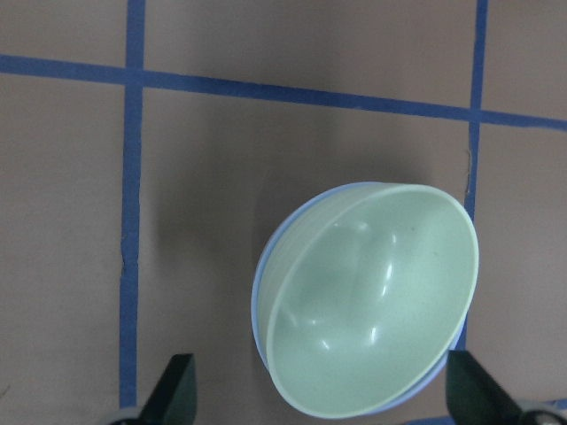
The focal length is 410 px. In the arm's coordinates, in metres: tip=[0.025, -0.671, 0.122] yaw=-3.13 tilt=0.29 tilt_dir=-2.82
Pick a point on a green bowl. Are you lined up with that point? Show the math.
Green bowl: pixel (365, 282)
Where the gripper would land: (259, 297)
Offset right in the image: about 0.072 m
Offset up in the image: about 0.006 m
Image right, in the arm's axes = (cos(yaw), sin(yaw)) = (cos(-3.13), sin(-3.13)) = (-1.000, -0.012)
Image up, in the arm's axes = (-sin(yaw), cos(yaw)) = (0.012, -1.000)
Move = offset right * image right + offset up * image up = 0.072 * (-1.000, -0.012) + 0.006 * (0.012, -1.000) = (-0.072, -0.007) m
Goal = tip + move = (0.025, -0.671) + (-0.072, -0.007) = (-0.047, -0.678) m
Distance to move = sqrt((-0.072)^2 + (-0.007)^2) = 0.072 m
Lined up (within 0.02 m)? 0.072 >= 0.02, so no
